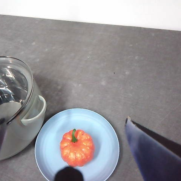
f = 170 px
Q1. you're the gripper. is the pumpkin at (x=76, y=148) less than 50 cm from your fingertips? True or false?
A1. true

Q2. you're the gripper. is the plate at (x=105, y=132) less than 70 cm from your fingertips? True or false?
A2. true

